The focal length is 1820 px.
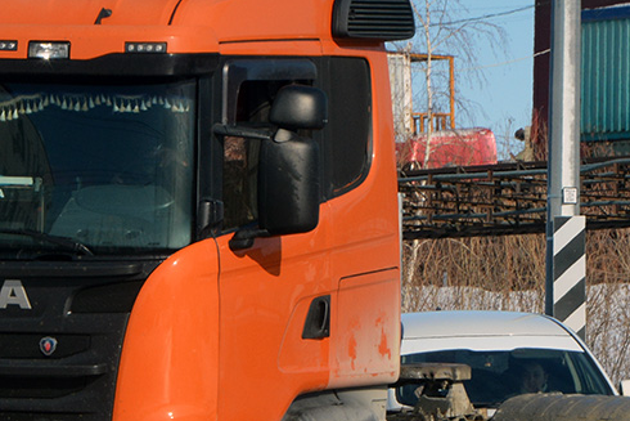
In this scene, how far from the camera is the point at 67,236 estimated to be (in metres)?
6.92

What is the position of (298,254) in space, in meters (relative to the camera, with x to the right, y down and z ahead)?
(-0.07, 0.18, 7.48)

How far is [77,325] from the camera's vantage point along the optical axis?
6790 mm

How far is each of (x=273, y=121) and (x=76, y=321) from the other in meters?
1.14

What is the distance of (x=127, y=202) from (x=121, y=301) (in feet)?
1.36

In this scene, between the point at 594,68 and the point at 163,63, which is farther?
the point at 594,68

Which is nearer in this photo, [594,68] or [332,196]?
[332,196]

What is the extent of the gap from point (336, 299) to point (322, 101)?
99cm

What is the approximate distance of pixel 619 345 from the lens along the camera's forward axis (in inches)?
1267

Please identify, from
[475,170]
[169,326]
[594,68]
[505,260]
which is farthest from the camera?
[594,68]

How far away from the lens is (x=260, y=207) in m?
7.14

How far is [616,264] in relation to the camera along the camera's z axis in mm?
35174

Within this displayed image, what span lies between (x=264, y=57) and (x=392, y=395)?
2.76 meters

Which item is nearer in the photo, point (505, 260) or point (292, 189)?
point (292, 189)

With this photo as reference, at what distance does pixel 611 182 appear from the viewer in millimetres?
31096

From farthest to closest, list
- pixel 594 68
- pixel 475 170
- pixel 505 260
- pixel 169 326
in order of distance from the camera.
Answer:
pixel 594 68
pixel 505 260
pixel 475 170
pixel 169 326

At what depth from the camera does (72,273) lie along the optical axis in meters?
6.80

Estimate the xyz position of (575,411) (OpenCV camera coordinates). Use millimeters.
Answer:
(1391, 1078, 9896)

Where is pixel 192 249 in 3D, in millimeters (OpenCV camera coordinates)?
(-466, 146, 6916)

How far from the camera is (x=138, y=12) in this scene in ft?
23.6

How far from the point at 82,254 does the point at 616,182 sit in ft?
81.2

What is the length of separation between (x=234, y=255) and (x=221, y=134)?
475 mm

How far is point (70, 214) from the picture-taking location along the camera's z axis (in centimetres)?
696
